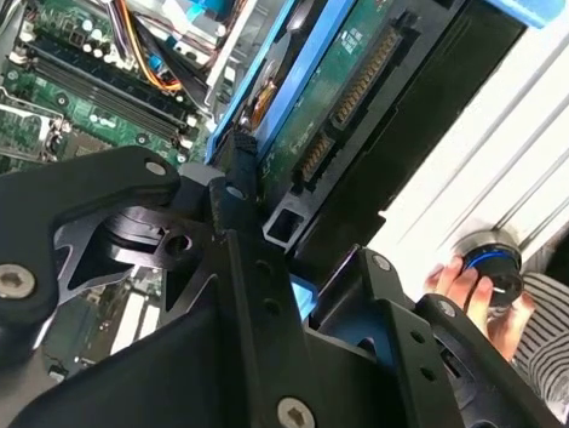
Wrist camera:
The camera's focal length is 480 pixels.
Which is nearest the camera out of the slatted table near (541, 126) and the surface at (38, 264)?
the surface at (38, 264)
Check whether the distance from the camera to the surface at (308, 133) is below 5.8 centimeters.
no
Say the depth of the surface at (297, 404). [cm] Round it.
7 centimeters
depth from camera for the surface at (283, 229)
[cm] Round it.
13 centimeters
